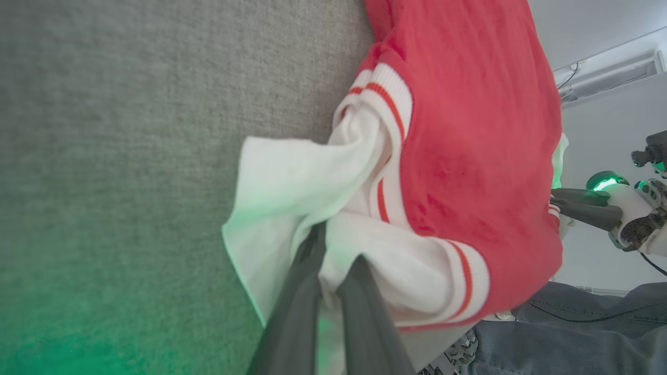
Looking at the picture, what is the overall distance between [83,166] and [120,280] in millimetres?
27

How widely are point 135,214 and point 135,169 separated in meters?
0.011

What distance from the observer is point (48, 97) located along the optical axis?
1.89 inches

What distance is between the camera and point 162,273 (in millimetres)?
63

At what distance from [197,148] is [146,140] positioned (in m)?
0.012

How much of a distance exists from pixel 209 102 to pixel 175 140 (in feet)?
0.044

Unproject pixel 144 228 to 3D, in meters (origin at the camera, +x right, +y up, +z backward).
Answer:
(-0.046, -0.012, -0.061)

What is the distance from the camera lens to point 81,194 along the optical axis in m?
0.053

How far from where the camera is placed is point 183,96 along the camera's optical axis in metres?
0.064

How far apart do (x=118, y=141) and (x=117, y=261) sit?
2.8 cm

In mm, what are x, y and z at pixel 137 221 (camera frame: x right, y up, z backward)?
(-47, -10, -60)

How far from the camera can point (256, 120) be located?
0.077 metres

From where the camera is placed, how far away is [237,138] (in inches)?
2.92

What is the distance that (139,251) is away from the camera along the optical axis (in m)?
0.061

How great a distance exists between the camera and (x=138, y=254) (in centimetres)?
6.0

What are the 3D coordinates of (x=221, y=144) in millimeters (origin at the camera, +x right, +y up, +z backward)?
(-31, 10, -71)

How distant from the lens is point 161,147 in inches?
2.45
